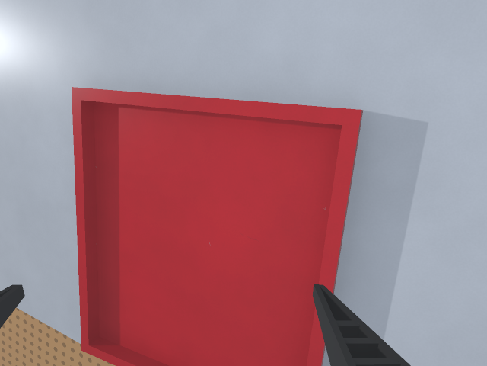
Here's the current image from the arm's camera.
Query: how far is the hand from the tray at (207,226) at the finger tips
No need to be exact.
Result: From the end effector fingertips to the tray at (207,226) it is 8 centimetres.
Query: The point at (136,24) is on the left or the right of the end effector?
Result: With respect to the fingers, the point at (136,24) is located on the left.
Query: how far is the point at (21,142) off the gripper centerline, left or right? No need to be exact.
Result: The left-right offset of the point at (21,142) with respect to the end effector is 14 centimetres left.
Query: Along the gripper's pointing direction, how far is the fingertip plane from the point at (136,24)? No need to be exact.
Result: The remaining forward travel before the fingers are even with the point at (136,24) is 11 centimetres.
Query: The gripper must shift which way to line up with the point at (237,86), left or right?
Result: To grasp the point at (237,86), the jaws have to slide right.
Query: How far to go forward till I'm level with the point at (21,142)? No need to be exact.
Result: Only counting the approach direction, the point at (21,142) is forward of the fingertip plane by 15 centimetres.
